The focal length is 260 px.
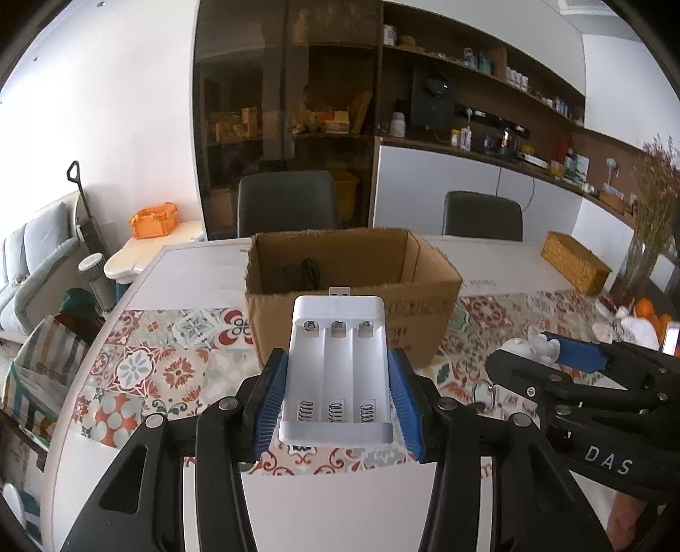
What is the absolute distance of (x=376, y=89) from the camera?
90.0 centimetres

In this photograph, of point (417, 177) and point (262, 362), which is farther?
point (417, 177)

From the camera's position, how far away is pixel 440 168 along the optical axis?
1029 mm

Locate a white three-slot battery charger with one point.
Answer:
(338, 374)

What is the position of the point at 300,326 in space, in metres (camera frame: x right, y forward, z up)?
(-0.019, 0.132, -0.019)

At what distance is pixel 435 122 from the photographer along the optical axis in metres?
1.193

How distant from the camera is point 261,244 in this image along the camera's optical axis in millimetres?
345

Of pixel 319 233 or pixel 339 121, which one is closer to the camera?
pixel 319 233

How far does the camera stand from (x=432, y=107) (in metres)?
1.140

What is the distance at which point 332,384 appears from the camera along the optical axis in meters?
0.112

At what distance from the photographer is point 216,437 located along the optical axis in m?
0.062

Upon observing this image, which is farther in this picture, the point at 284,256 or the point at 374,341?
the point at 284,256

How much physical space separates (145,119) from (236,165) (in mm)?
856

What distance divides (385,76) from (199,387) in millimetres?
1594

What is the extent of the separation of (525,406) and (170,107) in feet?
6.392

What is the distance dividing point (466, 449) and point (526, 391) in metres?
0.065

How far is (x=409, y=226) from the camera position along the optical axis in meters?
1.185

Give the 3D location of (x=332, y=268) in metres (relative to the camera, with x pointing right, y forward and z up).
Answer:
(-0.007, 0.388, 0.029)

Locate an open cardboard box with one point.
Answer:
[356, 289]
